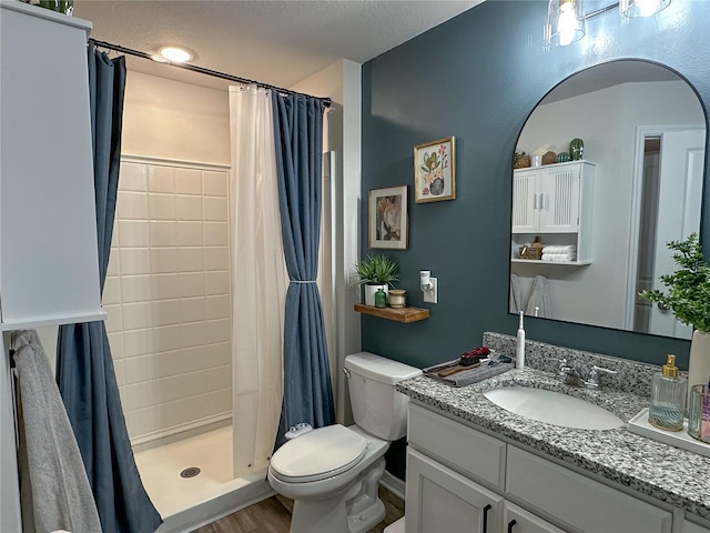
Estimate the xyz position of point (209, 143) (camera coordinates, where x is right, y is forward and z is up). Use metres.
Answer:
(-1.01, 2.77, 0.85)

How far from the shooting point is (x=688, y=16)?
1175 mm

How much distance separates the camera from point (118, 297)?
2451mm

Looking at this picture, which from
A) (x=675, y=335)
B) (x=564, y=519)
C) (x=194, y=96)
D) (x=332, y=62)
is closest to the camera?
(x=564, y=519)

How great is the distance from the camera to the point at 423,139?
199 cm

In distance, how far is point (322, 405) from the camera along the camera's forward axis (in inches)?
86.8

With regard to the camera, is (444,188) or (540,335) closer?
(540,335)

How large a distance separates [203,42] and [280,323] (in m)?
1.49

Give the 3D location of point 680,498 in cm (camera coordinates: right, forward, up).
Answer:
(65, 80, -46)

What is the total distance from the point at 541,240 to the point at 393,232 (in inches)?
31.9

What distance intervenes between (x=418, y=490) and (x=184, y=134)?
2488 millimetres

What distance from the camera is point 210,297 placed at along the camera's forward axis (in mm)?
2814

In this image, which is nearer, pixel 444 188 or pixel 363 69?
pixel 444 188

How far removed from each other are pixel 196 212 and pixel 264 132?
38.8 inches

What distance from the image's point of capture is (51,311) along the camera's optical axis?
2.80 ft

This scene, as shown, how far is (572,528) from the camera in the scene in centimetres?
100

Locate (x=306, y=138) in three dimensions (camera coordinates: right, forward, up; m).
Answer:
(-0.26, 2.12, 0.68)

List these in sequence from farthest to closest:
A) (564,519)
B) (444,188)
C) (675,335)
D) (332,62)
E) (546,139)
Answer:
(332,62)
(444,188)
(546,139)
(675,335)
(564,519)

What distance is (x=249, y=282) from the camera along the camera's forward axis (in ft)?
6.79

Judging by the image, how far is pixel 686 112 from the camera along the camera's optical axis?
1.20m

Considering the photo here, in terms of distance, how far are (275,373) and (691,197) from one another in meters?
1.92

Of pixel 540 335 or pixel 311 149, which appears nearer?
pixel 540 335

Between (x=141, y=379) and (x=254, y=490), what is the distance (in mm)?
1068
